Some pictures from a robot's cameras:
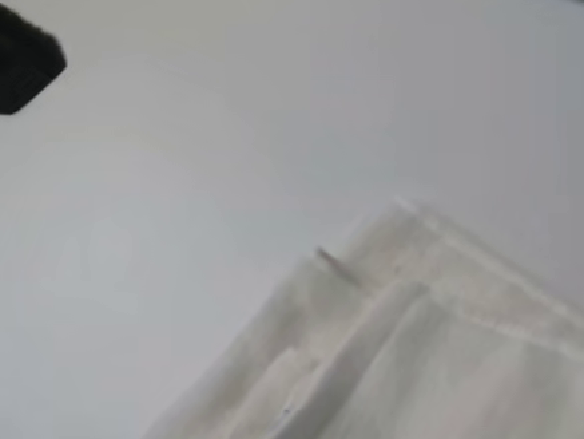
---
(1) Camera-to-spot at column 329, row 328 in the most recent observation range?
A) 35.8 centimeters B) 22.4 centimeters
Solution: A
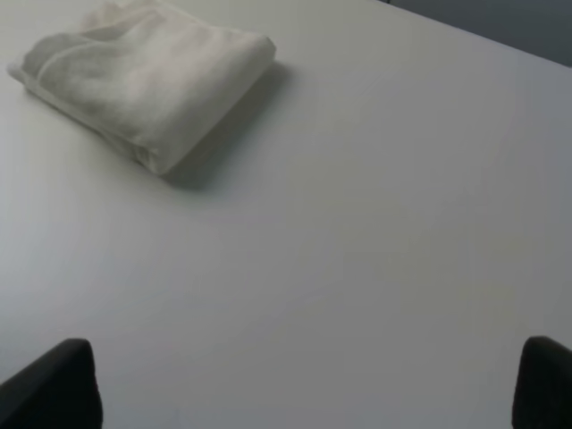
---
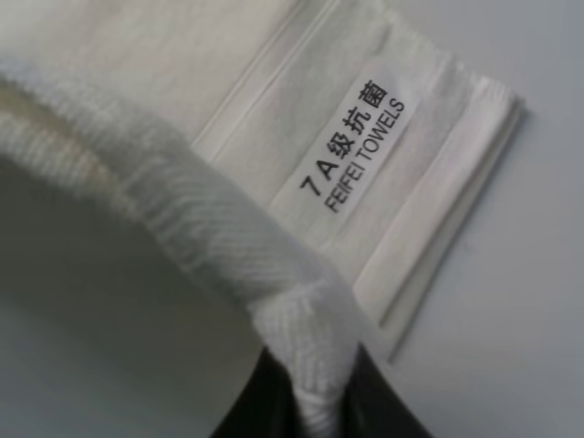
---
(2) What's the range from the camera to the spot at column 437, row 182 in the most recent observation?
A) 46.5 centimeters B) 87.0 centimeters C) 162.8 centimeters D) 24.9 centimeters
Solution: D
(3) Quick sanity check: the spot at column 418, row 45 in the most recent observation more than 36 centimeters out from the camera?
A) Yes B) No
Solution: B
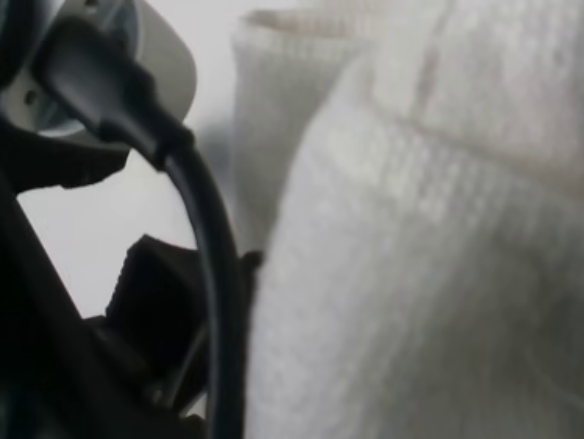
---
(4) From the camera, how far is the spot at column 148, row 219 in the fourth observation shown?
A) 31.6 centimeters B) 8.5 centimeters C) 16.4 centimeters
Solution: A
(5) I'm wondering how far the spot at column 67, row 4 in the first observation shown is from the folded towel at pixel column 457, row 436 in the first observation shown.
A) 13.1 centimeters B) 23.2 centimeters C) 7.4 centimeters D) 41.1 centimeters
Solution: D
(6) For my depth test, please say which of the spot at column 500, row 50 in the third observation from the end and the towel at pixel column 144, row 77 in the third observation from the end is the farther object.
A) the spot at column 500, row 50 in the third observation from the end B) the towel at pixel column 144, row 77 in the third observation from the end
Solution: A
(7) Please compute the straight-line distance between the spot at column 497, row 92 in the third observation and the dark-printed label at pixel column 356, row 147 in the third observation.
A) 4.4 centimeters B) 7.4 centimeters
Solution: B
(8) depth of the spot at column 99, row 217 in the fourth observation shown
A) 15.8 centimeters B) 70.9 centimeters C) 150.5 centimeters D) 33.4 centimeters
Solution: D
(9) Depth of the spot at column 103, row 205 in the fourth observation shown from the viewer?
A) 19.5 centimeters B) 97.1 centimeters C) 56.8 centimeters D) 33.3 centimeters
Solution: D
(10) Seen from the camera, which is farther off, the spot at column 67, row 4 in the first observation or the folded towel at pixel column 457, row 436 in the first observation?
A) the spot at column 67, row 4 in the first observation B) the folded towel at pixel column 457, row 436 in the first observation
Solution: A
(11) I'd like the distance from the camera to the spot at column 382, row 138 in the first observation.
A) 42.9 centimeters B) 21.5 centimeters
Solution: A
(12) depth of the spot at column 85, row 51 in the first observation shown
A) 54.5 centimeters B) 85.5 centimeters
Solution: A
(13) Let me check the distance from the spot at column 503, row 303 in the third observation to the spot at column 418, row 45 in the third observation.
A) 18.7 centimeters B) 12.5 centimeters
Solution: B
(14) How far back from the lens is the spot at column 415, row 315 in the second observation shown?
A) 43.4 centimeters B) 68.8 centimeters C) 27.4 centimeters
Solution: A
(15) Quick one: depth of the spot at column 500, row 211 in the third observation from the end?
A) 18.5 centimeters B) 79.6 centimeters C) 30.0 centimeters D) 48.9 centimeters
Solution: D
